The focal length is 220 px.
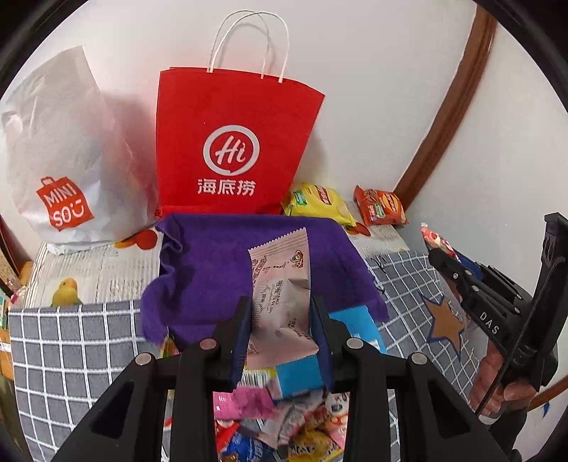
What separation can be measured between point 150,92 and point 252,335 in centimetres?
38.4

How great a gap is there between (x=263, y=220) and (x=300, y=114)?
0.654 feet

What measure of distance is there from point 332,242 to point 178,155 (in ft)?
1.045

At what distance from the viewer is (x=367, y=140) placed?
0.471 m

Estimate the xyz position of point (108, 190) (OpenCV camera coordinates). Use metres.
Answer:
(-0.237, -0.078, 0.227)

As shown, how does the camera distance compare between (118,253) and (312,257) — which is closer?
(118,253)

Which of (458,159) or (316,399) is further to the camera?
(458,159)

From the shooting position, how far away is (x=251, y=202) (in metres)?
0.375

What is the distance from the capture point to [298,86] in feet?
0.772

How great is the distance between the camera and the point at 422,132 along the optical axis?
0.482 meters

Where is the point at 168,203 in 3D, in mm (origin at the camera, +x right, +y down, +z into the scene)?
(-187, -72, 326)

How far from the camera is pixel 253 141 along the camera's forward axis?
0.291 metres

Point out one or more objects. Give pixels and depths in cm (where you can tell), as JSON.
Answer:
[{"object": "blue packet", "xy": [354, 323], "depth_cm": 25.6}, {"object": "red paper bag", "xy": [231, 141], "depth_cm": 28.2}, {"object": "pale pink snack packet", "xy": [282, 284]}, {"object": "white plastic bag", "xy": [59, 159]}, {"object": "purple cloth", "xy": [213, 270], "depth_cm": 32.4}]

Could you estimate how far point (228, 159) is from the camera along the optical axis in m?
0.302

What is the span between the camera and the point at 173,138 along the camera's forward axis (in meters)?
0.247

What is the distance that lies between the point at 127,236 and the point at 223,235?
0.177 meters

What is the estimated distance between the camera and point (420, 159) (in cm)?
53.4

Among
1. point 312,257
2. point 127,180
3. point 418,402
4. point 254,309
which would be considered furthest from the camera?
point 312,257
